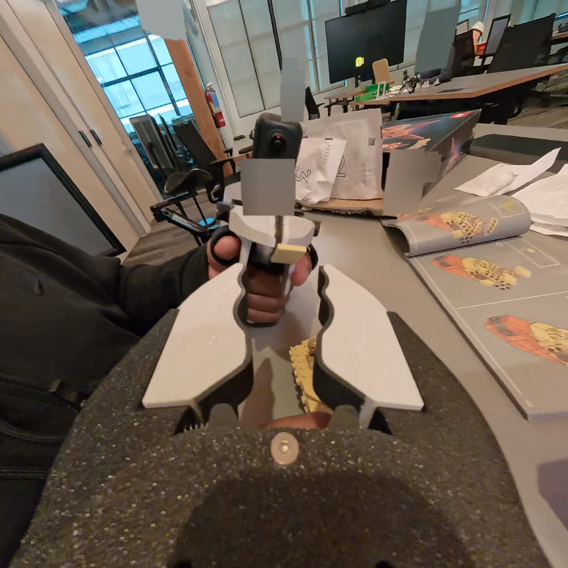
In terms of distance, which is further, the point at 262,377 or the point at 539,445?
the point at 262,377

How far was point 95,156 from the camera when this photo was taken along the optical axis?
2.560m

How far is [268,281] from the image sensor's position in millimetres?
214

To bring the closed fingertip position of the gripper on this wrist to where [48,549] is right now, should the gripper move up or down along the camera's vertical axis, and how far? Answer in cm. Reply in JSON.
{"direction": "down", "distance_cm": 5.4}

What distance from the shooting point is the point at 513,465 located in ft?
0.456

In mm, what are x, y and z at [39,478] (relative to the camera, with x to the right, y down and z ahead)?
(-145, 115, 141)

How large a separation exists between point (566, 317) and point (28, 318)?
0.435 meters

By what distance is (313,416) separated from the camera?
15.4cm

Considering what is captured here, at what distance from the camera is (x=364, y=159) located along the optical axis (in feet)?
1.362

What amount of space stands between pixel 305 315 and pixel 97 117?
4051 millimetres

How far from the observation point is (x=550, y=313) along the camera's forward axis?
7.86 inches

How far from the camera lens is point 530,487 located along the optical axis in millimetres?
131

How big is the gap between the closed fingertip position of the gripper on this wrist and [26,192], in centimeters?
83.6

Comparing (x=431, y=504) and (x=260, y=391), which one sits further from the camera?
(x=260, y=391)

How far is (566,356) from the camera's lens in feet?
0.567

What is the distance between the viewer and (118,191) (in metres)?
2.771

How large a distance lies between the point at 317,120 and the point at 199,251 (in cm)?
34.3

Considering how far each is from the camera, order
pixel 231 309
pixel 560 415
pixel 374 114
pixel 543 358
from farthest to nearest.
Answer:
1. pixel 374 114
2. pixel 543 358
3. pixel 560 415
4. pixel 231 309

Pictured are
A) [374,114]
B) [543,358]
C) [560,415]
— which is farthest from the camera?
[374,114]

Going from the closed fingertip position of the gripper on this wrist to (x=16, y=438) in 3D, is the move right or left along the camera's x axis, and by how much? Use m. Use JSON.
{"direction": "left", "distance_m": 0.161}

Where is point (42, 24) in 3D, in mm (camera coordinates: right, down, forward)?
(-2465, -2649, 2432)

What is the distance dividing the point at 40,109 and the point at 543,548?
3.478 meters

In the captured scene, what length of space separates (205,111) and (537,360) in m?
3.132

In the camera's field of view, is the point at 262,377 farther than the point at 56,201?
No

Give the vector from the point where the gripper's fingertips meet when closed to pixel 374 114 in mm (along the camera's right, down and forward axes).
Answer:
(138, -249, 220)

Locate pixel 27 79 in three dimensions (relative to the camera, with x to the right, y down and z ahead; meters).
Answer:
(-2.242, -1.791, 2.084)

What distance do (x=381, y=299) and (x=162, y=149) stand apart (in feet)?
6.012
